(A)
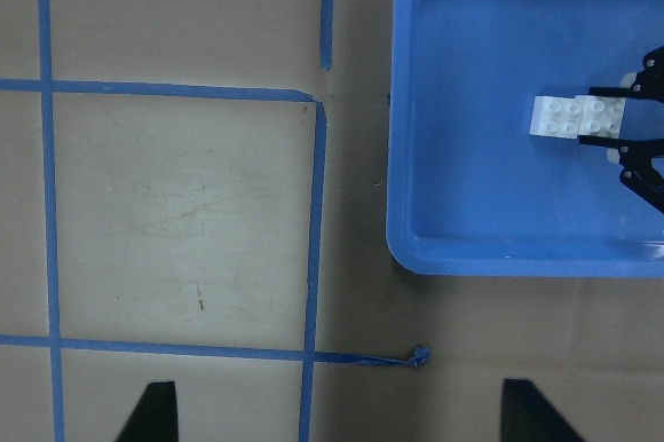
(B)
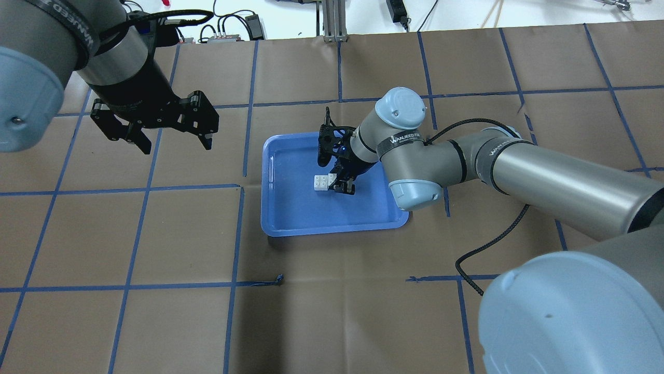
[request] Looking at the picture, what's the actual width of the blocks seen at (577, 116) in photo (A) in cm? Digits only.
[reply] 3.2
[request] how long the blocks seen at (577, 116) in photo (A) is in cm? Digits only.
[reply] 7.1
